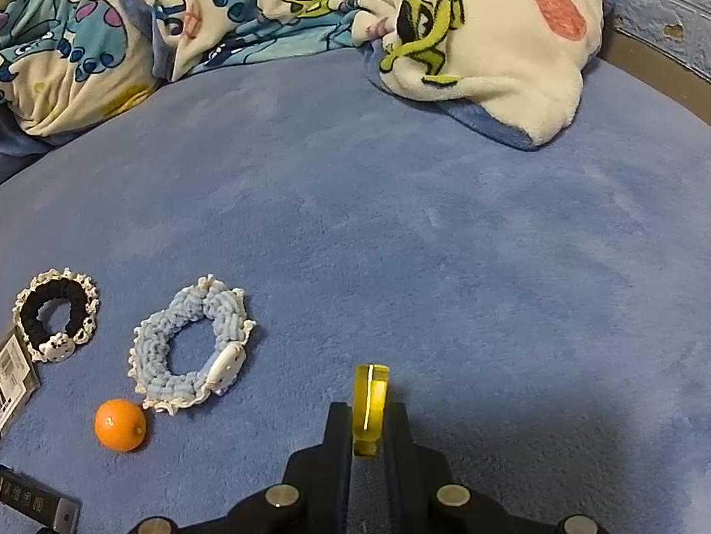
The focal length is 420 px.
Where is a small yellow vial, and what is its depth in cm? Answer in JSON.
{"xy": [370, 381], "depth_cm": 12.2}
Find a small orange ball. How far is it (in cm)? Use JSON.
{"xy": [119, 421], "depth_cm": 14.9}
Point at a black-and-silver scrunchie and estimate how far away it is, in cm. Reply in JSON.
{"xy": [70, 287], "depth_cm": 22.2}
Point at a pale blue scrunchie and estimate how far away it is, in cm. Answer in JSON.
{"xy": [168, 391], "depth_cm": 15.5}
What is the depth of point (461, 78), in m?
0.236
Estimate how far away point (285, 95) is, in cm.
34.3
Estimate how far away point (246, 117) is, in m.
0.333
